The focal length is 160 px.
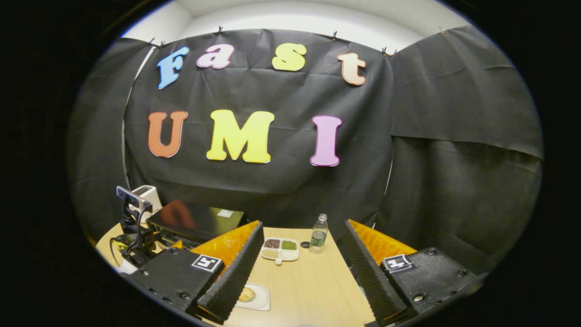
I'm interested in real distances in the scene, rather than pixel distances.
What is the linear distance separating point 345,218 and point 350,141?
555mm

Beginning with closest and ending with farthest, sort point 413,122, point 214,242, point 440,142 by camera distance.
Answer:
point 214,242 < point 440,142 < point 413,122

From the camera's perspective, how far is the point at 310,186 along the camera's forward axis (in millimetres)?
900

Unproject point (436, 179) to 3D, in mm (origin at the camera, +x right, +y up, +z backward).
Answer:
(669, -87, -515)

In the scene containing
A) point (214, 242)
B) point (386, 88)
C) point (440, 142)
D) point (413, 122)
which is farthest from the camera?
point (386, 88)

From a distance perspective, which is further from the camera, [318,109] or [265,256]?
[318,109]

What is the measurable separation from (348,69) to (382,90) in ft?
0.999

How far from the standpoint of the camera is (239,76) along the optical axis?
812 millimetres

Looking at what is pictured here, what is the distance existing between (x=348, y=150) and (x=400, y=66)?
0.896m

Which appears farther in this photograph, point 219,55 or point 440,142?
point 219,55

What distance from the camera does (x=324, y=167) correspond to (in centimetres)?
90.4

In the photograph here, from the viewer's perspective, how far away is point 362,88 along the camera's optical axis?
928mm

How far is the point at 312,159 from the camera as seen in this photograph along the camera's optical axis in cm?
87.7

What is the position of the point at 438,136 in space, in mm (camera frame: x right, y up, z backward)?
(695, 146, -516)

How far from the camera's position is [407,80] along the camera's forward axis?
0.751m

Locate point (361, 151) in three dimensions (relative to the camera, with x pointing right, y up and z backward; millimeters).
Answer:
(437, 85, -934)

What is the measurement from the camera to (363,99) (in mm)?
903

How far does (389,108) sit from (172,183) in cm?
149.8

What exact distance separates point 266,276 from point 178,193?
0.701 metres

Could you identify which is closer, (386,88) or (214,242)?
(214,242)

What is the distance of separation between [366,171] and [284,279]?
2.650 ft

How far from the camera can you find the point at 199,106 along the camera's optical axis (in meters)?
0.771

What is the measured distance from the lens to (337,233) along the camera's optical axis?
3.069 ft
